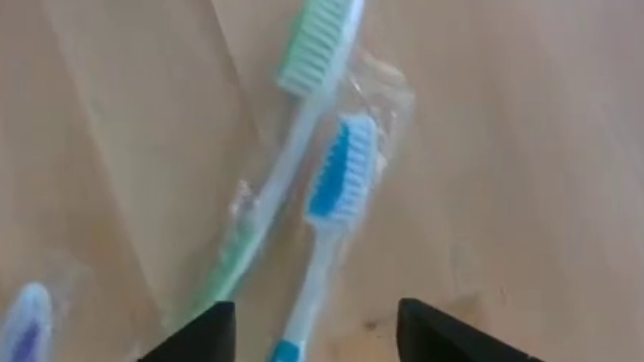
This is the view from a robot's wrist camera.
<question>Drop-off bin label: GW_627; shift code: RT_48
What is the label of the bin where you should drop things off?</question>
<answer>GW_627</answer>
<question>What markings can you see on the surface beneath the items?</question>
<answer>Thin darker lines</answer>
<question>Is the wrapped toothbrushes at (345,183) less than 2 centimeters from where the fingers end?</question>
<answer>no</answer>
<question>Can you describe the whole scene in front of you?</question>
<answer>I'm looking down at a tan surface with toothbrushes lying on it in clear plastic wrapping. One has green bristles, one near the middle has blue and white bristles, and part of another with purple and white shows at the left edge. The dark tips of my gripper are visible at the bottom.</answer>
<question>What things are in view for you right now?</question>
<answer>I can see three toothbrushes in clear wrapping, a tan surface and two dark gripper tips.</answer>
